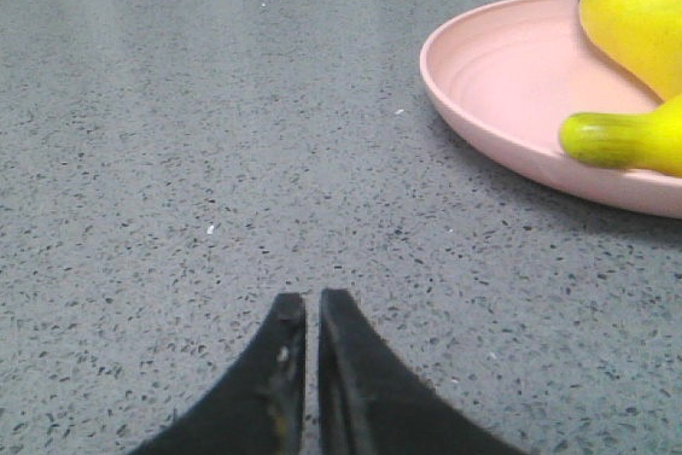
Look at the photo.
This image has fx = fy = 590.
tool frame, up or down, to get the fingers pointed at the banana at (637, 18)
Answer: The gripper should go up.
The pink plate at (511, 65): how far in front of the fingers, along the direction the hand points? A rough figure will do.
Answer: Close to 22 centimeters.
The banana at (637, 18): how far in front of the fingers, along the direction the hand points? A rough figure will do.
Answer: Close to 18 centimeters.
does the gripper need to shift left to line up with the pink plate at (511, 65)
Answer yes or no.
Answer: No
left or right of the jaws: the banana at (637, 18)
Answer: I'd say right.
